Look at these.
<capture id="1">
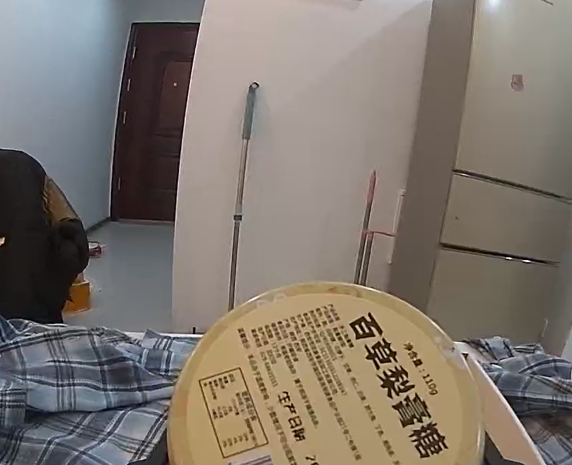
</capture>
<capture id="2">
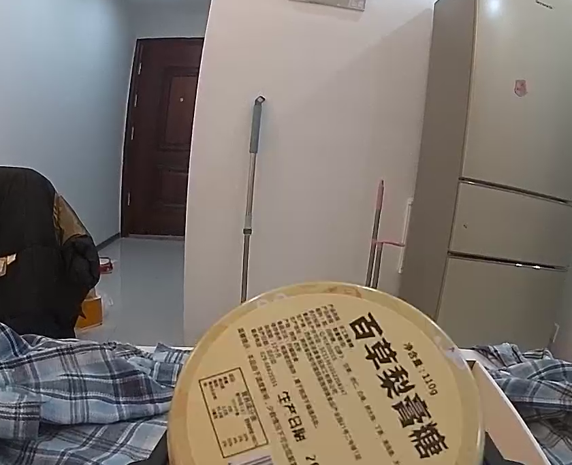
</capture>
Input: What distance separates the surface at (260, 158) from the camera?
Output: 1.72 m, roughly.
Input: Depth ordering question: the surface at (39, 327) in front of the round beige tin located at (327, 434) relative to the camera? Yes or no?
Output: no
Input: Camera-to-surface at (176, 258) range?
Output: Roughly 3.65 m from the viewpoint.
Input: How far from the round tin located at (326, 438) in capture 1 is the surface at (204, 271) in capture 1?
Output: It's about 1.76 m.
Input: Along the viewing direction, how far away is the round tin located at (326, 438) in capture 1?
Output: Around 0.07 m.
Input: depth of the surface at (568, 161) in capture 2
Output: Its depth is about 1.24 m.
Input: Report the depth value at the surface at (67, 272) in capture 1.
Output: About 1.34 m from the camera.
